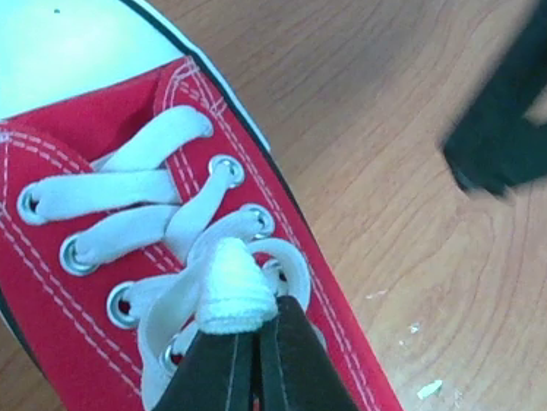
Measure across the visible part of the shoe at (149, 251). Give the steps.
Actual span ~ 8.1 cm
Endpoints: (7, 324), (286, 183)
Apparent span = sqrt((286 - 7)**2 + (324 - 183)**2) = 313 px
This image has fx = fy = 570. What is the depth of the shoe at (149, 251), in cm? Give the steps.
Distance = focal length * actual span / apparent span = 570 * 8.1 / 313 = 14.8 cm
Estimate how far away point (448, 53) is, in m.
0.263
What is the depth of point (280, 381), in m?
0.068
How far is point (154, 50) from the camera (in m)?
0.165
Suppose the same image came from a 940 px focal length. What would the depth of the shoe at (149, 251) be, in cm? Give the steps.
Distance = focal length * actual span / apparent span = 940 * 8.1 / 313 = 24.3 cm
